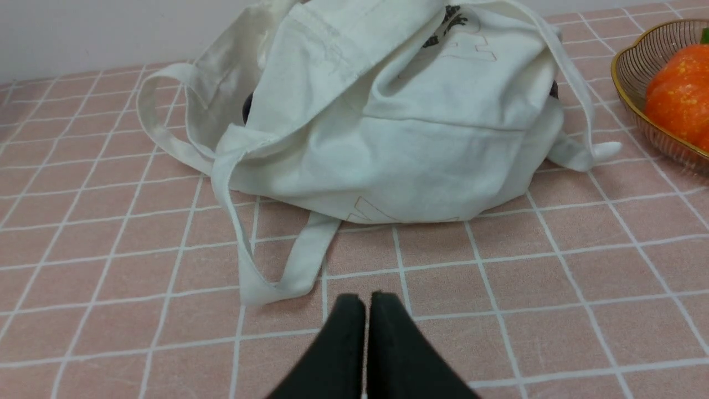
Distance of the surface at (x=142, y=44) from the lens?
(A) 20.4 in (B) 14.0 in (C) 9.6 in (D) 6.6 in
(A) 20.4 in
State how much farther from the camera the surface at (x=546, y=173) is than the surface at (x=444, y=369).
(A) 11.1 in (B) 23.9 in
(A) 11.1 in
Camera-wise, the surface at (x=143, y=177) or the surface at (x=220, y=310), which is closer?
(A) the surface at (x=143, y=177) (B) the surface at (x=220, y=310)
(B) the surface at (x=220, y=310)
Does the surface at (x=272, y=233) fall at a range of less than 8.4 in from the camera?
(A) No (B) Yes
(A) No
From the camera, how far is the surface at (x=136, y=220)?
(A) 13.6 in (B) 8.7 in
(A) 13.6 in
